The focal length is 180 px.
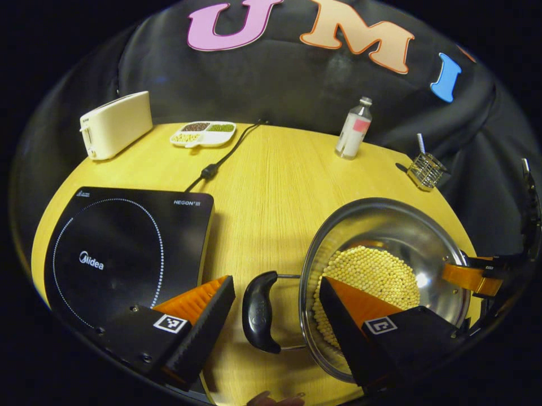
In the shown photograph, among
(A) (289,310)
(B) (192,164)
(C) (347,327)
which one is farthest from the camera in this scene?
(B) (192,164)

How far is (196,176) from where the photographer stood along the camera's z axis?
0.999 feet

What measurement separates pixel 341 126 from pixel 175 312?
633 mm

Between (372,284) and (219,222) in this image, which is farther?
(219,222)

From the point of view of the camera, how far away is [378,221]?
0.685 ft

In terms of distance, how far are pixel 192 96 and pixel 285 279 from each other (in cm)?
63.5

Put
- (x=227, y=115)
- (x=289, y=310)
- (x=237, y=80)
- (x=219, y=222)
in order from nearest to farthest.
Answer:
(x=289, y=310), (x=219, y=222), (x=237, y=80), (x=227, y=115)

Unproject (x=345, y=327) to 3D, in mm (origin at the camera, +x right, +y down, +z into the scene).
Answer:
(44, 85, 77)

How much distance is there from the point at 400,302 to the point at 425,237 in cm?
11.5

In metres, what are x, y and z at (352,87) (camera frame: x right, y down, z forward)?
(0.238, -0.398, 0.396)

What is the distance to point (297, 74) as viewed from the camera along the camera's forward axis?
0.392 meters

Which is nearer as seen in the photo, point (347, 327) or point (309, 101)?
point (347, 327)

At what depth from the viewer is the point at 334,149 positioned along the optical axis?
1.478 feet

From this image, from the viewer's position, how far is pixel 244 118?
526 mm

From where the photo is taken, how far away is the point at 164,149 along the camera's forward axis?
0.368 meters

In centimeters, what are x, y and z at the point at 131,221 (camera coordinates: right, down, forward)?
(-16.2, 2.2, 16.4)

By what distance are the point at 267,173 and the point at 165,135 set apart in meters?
0.356

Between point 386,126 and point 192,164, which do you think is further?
point 386,126

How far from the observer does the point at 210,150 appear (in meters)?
0.376

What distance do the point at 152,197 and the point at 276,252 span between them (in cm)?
17.9

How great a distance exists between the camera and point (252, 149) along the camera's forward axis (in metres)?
0.396

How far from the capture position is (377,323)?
6.1 centimetres

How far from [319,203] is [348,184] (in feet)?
0.325
